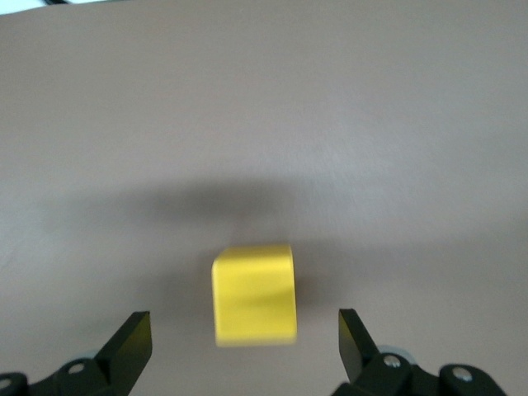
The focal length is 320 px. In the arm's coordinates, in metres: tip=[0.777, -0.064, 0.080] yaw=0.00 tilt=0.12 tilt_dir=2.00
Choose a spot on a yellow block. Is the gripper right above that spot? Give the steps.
Yellow block: pixel (254, 293)
Spot straight below the gripper: (250, 296)
Offset right in the image ≈ 0.003 m
Offset up in the image ≈ 0.003 m
Image right, in the arm's axes = (cos(yaw), sin(yaw)) = (cos(0.00), sin(0.00)) = (1.000, 0.000)
Image up, in the arm's axes = (-sin(yaw), cos(yaw)) = (0.000, 1.000)
Move = offset right × image right + offset up × image up = 0.003 × (1.000, 0.000) + 0.003 × (0.000, 1.000) = (0.003, 0.003) m
New position = tip + move = (0.777, -0.064) + (0.003, 0.003) = (0.780, -0.061) m
Length of the move = √(0.003² + 0.003²) = 0.004 m
Lined up (within 0.02 m)? 0.004 < 0.02, so yes
